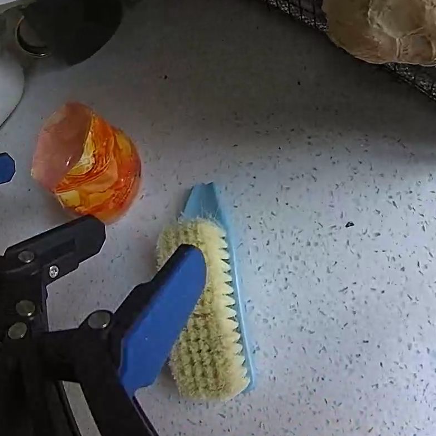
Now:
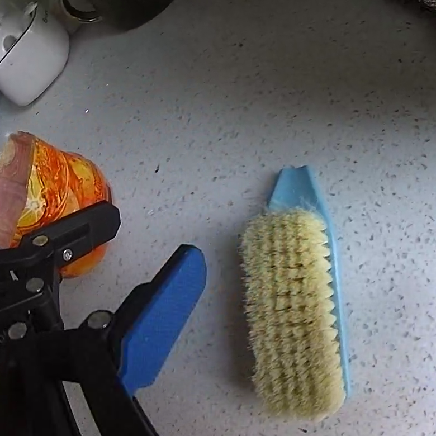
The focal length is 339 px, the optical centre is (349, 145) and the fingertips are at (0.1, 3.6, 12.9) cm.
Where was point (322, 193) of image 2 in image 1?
[226, 205]
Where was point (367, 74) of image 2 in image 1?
[270, 98]
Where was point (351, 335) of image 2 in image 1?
[253, 329]
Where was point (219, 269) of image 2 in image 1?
[146, 273]
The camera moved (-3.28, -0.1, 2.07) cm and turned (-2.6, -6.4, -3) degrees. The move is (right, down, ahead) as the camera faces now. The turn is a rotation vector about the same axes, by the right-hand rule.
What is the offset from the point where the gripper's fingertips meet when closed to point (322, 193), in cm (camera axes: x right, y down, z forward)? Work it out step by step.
Match in image 1: (226, 205)
Lens distortion: too large to triangulate
Depth ≈ 14.7 cm
Right of the camera = (x - centre x) × depth / focal length = (322 - 349) × 14.7 / 339 = -1.2 cm
Down from the camera = (y - centre y) × depth / focal length = (193 - 145) × 14.7 / 339 = 2.1 cm
From the fingertips = (right, down, depth) - fingertips = (-1.2, 2.1, 14.7) - (0.1, 3.6, 12.9) = (-1.3, -1.5, 1.8) cm
Between the fingers? no
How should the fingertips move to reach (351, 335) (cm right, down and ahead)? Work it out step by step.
Match in image 1: (253, 329)
Lens distortion: too large to triangulate
Depth ≈ 12.1 cm
Right of the camera ≈ 0.1 cm
Down from the camera ≈ 7.6 cm
From the fingertips = (right, down, depth) - fingertips = (0.1, 7.6, 12.1) - (0.1, 3.6, 12.9) = (0.0, 4.0, -0.8) cm
Between the fingers? no
